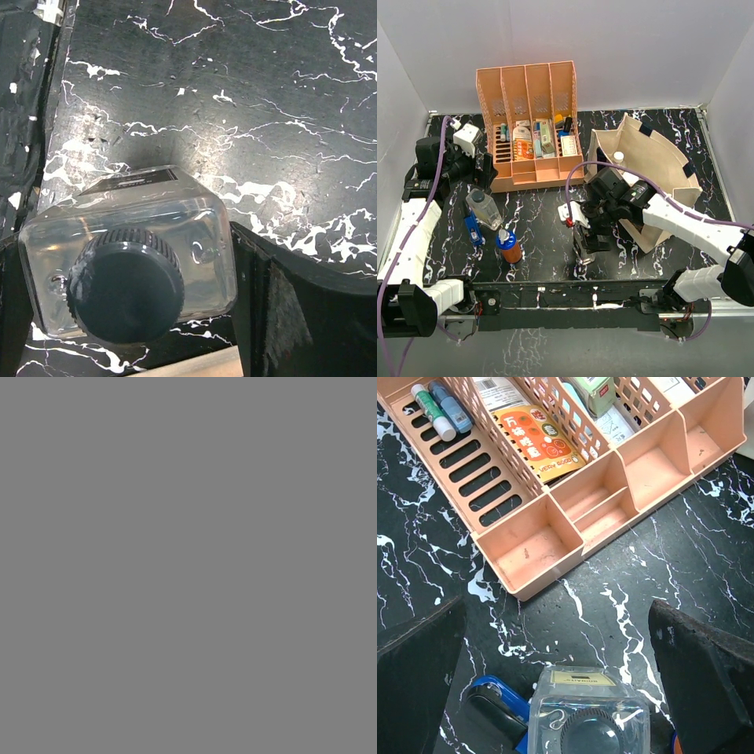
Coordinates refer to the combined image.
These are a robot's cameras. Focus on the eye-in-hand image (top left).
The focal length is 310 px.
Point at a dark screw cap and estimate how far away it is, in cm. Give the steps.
Position in the image: (126, 292)
Edges: (68, 286), (183, 286)
Size in pixels = 183 - 68 = 115 px
True size ≈ 3.4 cm
Distance from the camera = focal length × true size / size in pixels = 310 × 3.4 / 115 = 9.2 cm
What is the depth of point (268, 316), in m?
0.094
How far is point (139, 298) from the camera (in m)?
0.088
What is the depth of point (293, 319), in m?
0.078
